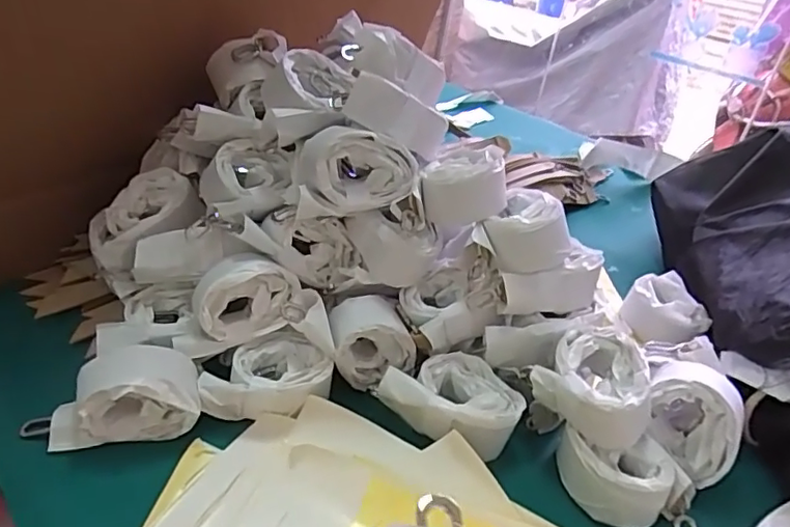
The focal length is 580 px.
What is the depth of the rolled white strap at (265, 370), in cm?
51.3
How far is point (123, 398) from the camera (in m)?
0.441
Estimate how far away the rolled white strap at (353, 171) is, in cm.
52.0
